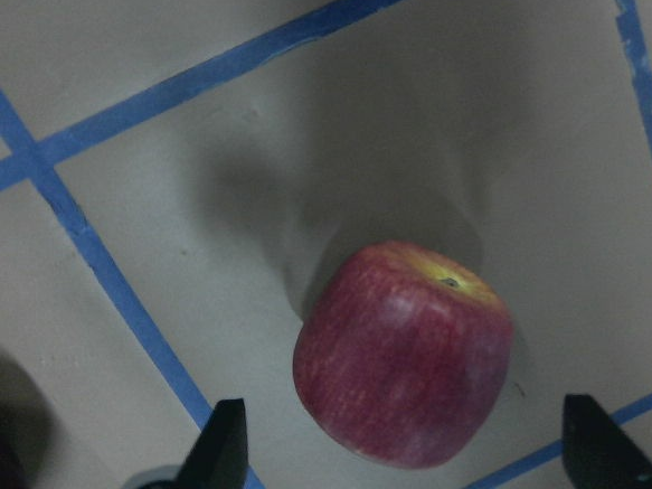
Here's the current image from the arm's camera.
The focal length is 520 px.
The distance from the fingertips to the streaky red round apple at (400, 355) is 1.7cm.
